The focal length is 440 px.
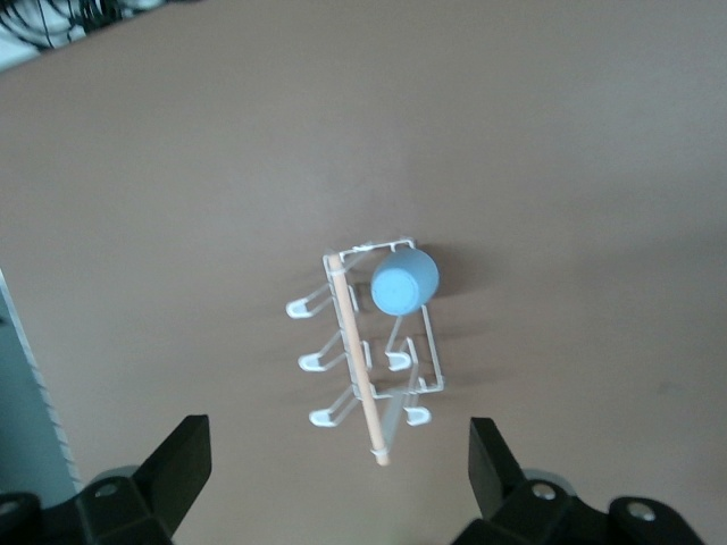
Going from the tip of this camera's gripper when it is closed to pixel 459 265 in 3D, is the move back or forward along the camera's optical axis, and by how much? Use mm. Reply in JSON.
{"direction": "forward", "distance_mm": 460}

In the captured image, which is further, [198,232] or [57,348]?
[57,348]

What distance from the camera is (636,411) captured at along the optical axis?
24.14 inches

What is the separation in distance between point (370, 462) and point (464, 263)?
36.1cm

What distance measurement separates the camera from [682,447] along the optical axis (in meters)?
0.61

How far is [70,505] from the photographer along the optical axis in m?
0.11

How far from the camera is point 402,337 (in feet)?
2.17

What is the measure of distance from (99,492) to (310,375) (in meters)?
0.62

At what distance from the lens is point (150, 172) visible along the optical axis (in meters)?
0.69

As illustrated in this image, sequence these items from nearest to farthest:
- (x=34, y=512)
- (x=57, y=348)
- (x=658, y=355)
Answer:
(x=34, y=512), (x=658, y=355), (x=57, y=348)

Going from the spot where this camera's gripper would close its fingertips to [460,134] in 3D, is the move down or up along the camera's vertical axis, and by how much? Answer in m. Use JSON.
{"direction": "up", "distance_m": 0.254}

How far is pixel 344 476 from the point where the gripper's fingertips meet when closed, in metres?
0.63

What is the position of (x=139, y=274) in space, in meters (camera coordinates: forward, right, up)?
(0.736, -0.383, 0.005)

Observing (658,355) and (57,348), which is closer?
(658,355)

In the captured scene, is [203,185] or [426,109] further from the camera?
[203,185]

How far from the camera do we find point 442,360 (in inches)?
25.90

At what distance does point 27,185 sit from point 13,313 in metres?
0.25

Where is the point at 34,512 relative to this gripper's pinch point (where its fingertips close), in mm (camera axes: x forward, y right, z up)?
(-67, -64, 10)

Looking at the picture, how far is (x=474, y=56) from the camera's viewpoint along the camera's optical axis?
0.57 metres

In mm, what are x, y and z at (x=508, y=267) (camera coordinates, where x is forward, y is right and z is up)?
(611, 196, 14)

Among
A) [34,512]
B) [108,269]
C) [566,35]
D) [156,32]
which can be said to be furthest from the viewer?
[108,269]

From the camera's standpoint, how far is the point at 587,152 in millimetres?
562

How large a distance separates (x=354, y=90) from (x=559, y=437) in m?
0.58

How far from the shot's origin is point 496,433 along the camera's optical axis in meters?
0.14

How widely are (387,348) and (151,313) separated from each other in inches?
16.11

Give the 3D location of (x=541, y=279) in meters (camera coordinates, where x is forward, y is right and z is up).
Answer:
(0.605, 0.240, -0.004)

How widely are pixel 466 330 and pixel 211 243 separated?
416 millimetres
